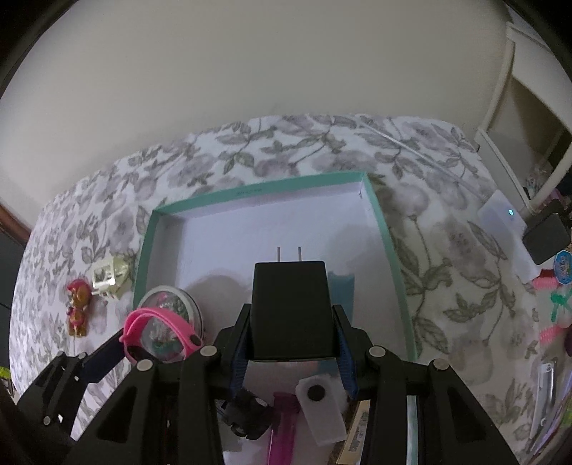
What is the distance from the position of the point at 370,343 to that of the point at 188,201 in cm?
21.2

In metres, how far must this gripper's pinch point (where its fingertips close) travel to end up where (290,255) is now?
0.075

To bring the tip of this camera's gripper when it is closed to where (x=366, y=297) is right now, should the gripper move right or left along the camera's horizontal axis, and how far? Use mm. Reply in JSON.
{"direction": "right", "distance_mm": 63}

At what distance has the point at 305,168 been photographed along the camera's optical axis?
0.245 meters

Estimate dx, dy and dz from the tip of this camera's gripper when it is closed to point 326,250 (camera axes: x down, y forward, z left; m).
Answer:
(-0.038, 0.066, -0.031)

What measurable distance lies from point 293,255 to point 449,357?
0.571 ft

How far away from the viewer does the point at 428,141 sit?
0.827ft

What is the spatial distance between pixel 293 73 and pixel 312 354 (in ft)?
1.178

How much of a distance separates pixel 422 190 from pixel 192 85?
1.240 feet

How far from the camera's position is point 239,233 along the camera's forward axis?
0.700 ft

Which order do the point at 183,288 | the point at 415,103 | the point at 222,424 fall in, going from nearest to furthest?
1. the point at 222,424
2. the point at 183,288
3. the point at 415,103

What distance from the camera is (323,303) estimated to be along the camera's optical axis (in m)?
0.102

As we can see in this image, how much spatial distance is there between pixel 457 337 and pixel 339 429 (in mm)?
136

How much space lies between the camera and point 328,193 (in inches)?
8.52

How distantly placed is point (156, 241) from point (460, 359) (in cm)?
32.7

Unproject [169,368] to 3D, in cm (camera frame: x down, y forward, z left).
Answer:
(4.6, 6.9, 4.8)

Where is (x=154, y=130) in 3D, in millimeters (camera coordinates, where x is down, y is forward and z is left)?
(-238, 324, 266)

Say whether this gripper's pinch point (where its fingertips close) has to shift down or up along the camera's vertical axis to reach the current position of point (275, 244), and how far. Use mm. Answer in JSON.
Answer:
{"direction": "up", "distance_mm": 43}

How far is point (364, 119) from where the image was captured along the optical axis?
0.282m

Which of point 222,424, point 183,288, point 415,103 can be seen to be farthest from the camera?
point 415,103

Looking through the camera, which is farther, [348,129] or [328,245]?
[348,129]

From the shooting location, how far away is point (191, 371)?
2.53 inches

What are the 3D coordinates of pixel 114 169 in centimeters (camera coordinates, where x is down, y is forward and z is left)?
(-17.4, 33.0, 36.9)

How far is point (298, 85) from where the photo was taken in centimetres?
27.3

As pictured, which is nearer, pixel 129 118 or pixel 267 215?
pixel 267 215

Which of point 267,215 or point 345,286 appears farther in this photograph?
point 267,215

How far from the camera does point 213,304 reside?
0.186 metres
